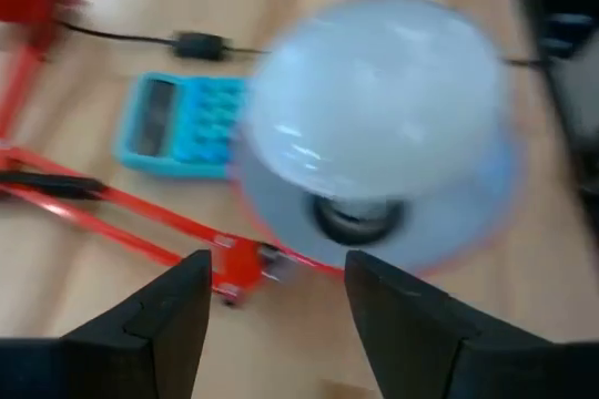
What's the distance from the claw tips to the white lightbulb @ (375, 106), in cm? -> Distance is 7.1 cm.
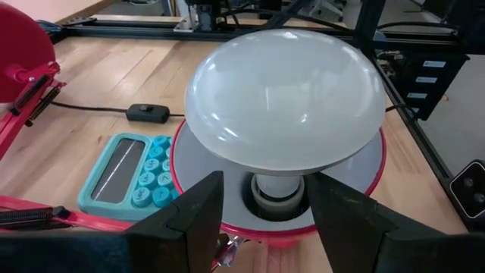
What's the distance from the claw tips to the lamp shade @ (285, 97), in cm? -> Distance is 3.8 cm.
